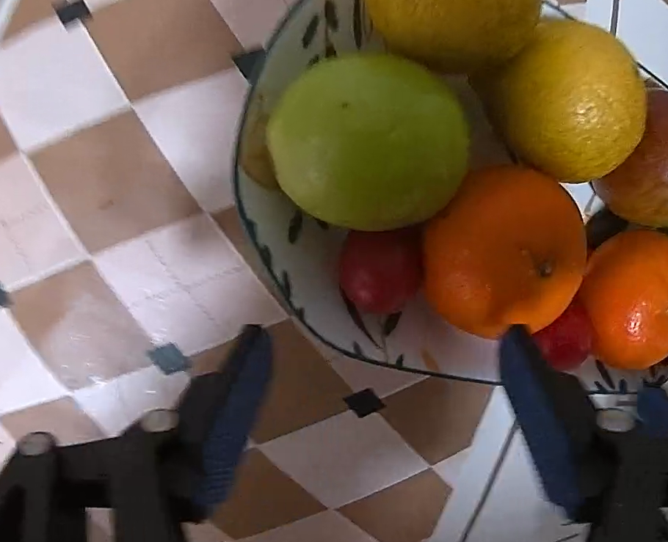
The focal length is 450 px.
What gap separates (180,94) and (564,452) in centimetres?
16.6

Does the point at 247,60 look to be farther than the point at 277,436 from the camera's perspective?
No

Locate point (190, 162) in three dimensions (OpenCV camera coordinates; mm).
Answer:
(-55, -40, 161)

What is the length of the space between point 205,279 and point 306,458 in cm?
9.1

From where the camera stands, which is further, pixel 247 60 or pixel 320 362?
pixel 320 362

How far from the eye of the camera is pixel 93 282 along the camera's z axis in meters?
0.161

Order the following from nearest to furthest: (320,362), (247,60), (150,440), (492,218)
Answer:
(150,440) < (492,218) < (247,60) < (320,362)

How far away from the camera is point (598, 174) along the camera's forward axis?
0.140 meters

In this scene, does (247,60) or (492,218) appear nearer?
(492,218)

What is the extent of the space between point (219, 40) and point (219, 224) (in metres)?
0.072

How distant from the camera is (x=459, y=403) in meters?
0.201

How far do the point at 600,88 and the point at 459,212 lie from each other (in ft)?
0.208

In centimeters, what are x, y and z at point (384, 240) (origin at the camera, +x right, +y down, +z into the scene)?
(1.6, -1.0, 14.6)

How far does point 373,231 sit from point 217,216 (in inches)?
2.55

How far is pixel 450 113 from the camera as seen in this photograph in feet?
0.394

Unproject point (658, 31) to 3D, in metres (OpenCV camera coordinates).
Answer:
(0.199, -0.143, 0.194)

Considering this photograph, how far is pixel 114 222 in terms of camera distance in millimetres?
159

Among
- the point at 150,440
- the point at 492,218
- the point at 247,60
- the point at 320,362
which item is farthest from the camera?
the point at 320,362

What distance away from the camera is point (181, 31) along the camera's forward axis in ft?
0.496

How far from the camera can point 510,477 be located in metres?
0.217

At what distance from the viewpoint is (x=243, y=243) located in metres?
0.170

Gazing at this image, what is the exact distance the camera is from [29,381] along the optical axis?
16.1cm

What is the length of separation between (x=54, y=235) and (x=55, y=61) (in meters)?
0.070
